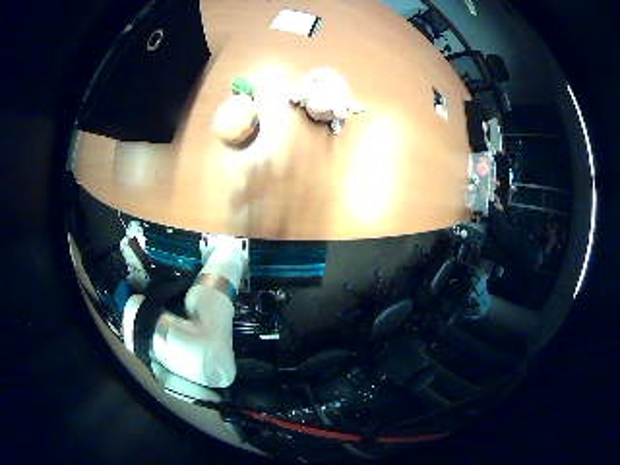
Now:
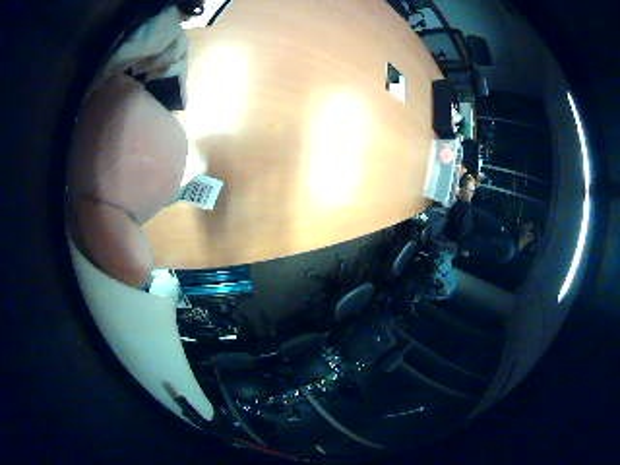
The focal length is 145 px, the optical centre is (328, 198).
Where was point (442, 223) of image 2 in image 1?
[481, 236]
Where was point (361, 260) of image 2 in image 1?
[396, 282]
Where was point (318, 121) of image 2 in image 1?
[395, 128]
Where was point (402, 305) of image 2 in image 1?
[436, 326]
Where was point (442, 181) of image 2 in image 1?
[480, 191]
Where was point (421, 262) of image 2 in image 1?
[458, 282]
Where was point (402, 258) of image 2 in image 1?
[440, 276]
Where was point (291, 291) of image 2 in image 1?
[326, 305]
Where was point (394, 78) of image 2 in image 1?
[438, 100]
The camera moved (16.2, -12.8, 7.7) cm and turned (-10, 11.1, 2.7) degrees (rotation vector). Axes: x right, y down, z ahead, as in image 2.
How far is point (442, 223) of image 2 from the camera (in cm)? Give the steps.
In image 1: (481, 236)
Lens distortion: too large to triangulate
Depth: about 107.4 cm
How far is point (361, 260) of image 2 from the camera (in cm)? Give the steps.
In image 1: (396, 282)
Lens distortion: too large to triangulate
Depth: about 195.6 cm
